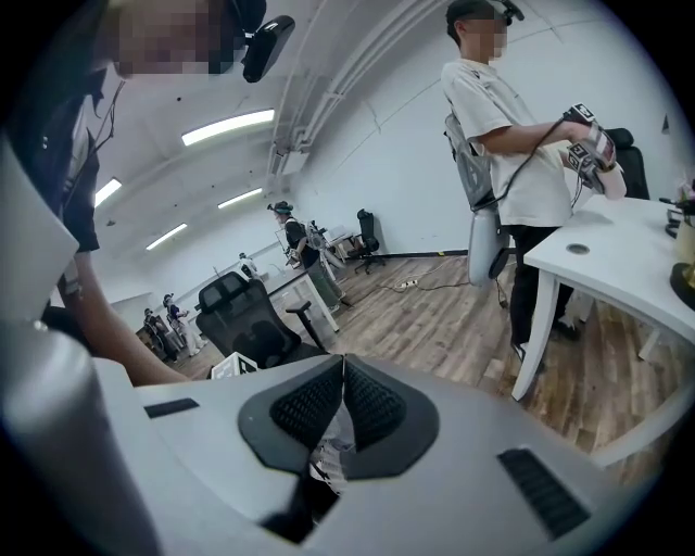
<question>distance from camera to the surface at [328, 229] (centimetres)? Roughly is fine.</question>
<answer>469 cm</answer>
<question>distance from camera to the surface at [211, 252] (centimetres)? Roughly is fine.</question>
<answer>420 cm</answer>
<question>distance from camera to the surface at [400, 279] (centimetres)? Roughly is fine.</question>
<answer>227 cm</answer>
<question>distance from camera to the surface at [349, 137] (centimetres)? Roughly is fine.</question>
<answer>244 cm</answer>
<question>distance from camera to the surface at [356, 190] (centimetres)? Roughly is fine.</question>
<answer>305 cm</answer>
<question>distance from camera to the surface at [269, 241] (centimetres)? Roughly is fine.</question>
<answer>517 cm</answer>
